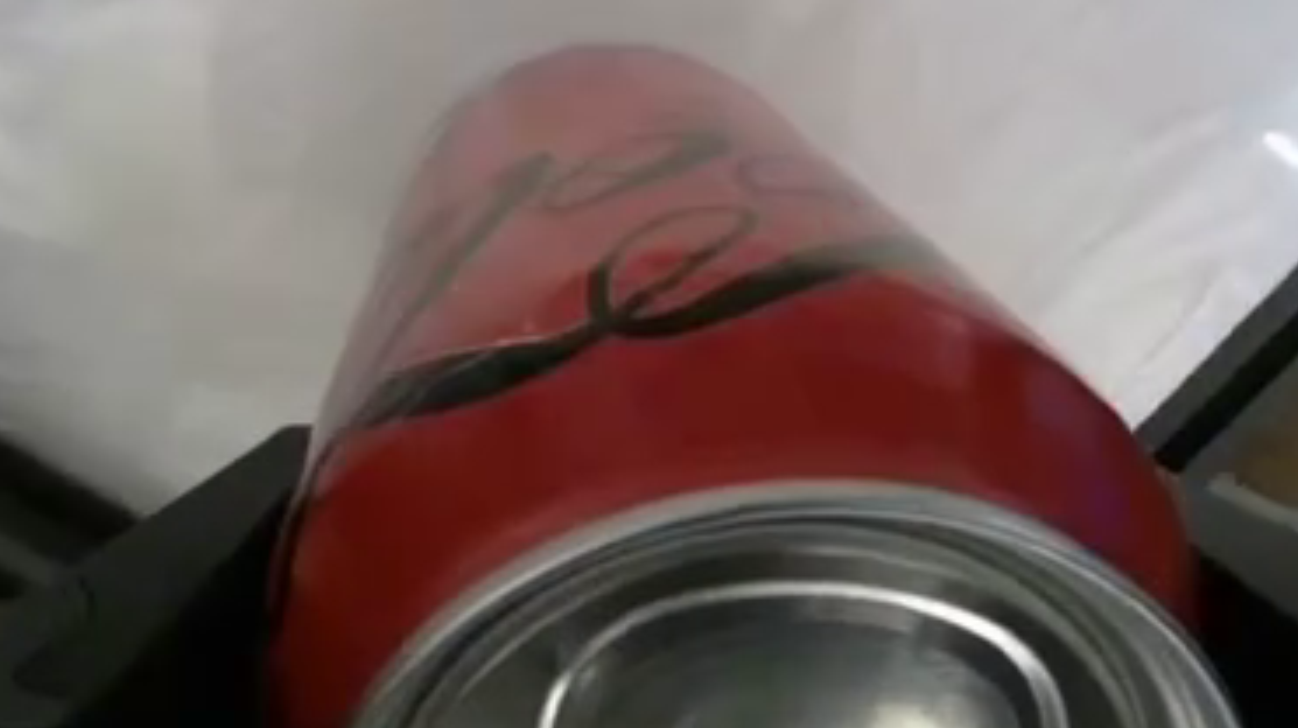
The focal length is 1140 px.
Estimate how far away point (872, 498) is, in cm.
6.3
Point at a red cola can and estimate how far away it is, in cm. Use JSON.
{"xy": [736, 575], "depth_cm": 6.6}
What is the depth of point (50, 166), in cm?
17.8
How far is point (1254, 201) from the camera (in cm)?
18.4
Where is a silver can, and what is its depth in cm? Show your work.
Pixel: (813, 694)
Edge pixels: (376, 694), (1222, 694)
Span in pixels = 1222 - 376 = 846 px
Real span ≈ 5.0 cm
Distance from the camera = focal length × real span / span in pixels = 1140 × 5.0 / 846 = 6.7 cm
